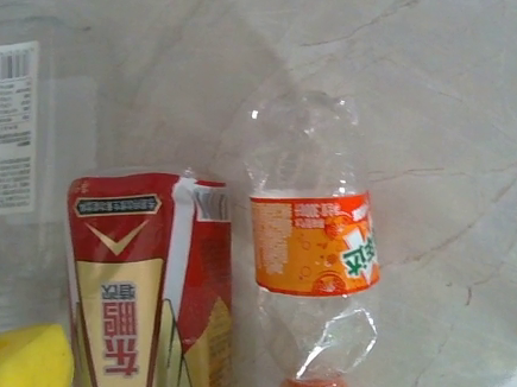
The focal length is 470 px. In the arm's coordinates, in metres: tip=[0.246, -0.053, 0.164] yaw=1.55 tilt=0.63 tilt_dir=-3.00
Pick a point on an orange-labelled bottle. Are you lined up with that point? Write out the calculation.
Orange-labelled bottle: at (311, 263)
Spot straight below the gripper: (330, 294)
Error right in the picture ≈ -0.007 m
Error up in the picture ≈ 0.013 m
Picture right, in the arm's axes = (cos(yaw), sin(yaw)) = (cos(1.55), sin(1.55)) = (0.021, 1.000)
Picture up, in the arm's axes = (-sin(yaw), cos(yaw)) = (-1.000, 0.021)
Move = error right · picture right + error up · picture up = -0.007 · (0.021, 1.000) + 0.013 · (-1.000, 0.021) = (-0.013, -0.007) m
Target = tip + move = (0.246, -0.053) + (-0.013, -0.007) = (0.233, -0.060) m
Length of the move = √((-0.013)² + (-0.007)²) = 0.015 m
Lined up (within 0.02 m)? 0.015 < 0.02, so yes
